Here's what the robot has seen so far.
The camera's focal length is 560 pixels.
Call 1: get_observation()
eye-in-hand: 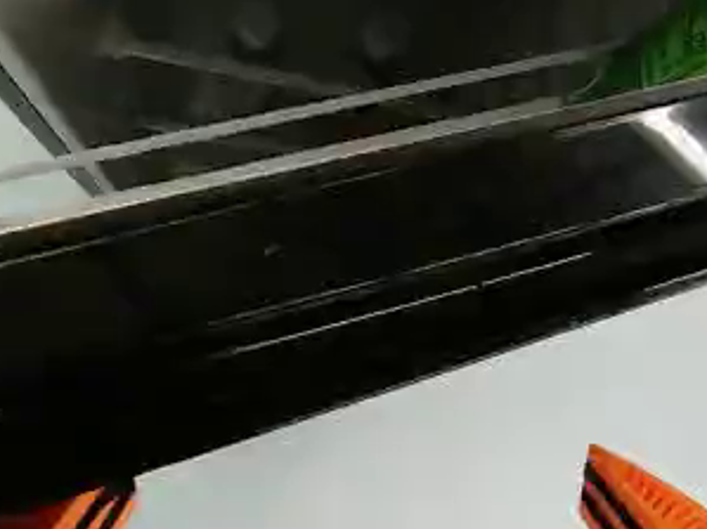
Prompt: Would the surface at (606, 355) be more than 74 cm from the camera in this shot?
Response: Yes

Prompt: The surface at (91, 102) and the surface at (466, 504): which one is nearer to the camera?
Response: The surface at (91, 102)

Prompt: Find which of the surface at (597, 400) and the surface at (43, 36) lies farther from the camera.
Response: The surface at (597, 400)

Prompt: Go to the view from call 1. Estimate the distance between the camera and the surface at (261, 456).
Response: 83.3 cm

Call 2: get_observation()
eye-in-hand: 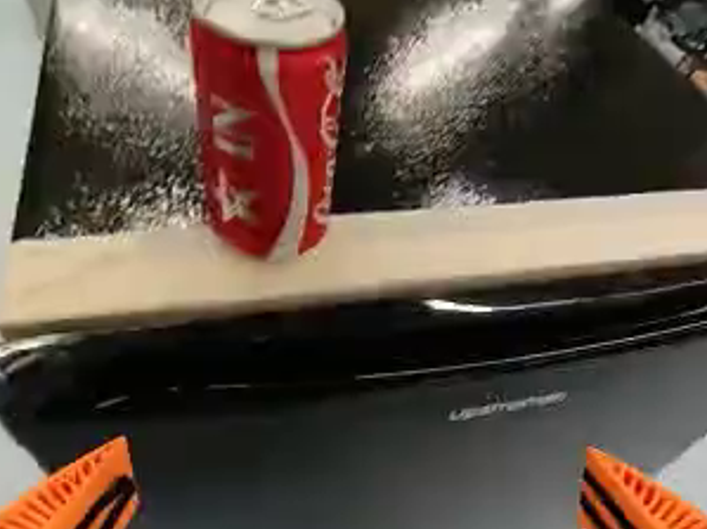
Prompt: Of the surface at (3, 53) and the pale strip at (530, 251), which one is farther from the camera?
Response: The surface at (3, 53)

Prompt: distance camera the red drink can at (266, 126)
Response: 22.3 cm

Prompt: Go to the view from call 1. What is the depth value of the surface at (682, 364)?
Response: 101.5 cm

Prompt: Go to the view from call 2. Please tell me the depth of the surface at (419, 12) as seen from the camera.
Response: 49.1 cm

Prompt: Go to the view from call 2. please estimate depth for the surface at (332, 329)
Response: 26.5 cm

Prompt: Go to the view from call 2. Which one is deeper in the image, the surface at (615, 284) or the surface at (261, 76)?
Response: The surface at (615, 284)

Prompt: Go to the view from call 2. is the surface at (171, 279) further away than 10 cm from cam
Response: Yes

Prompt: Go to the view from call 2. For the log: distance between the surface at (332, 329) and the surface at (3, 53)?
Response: 212.2 cm

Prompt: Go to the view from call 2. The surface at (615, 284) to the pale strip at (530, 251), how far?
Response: 5.1 cm

